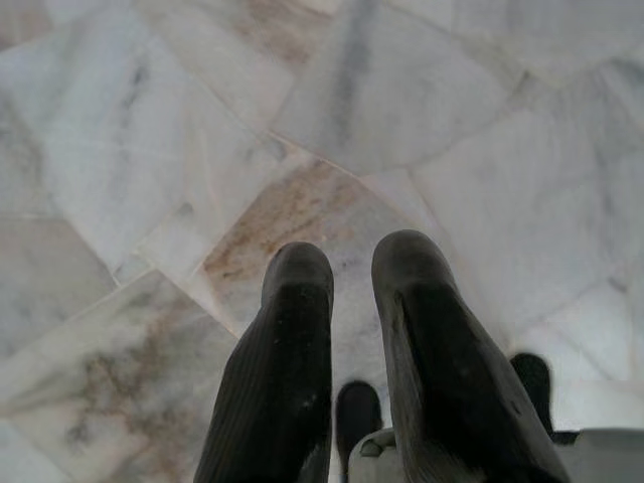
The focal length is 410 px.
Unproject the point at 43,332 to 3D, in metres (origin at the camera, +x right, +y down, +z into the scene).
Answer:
(-0.449, 0.141, 0.639)

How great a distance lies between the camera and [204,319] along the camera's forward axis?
25.38 inches

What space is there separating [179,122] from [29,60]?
0.318m

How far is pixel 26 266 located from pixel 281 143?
45.9 centimetres

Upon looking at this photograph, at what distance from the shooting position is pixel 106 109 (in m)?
0.696

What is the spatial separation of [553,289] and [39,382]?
827 mm

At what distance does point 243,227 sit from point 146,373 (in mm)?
272

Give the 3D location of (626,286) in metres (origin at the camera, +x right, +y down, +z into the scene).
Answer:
(0.487, 0.070, 0.661)

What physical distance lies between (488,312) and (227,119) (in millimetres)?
535

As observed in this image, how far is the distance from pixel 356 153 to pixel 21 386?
645 millimetres

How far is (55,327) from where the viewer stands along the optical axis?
2.101 ft

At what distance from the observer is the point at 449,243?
663 millimetres

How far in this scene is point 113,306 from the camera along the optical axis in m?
0.646

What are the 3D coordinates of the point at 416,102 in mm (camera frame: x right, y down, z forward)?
(152, -242, 697)

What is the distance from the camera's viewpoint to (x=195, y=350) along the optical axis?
638 millimetres

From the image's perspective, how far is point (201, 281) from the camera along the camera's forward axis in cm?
65.2

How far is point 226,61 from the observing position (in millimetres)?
705

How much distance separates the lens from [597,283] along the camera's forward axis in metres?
0.660
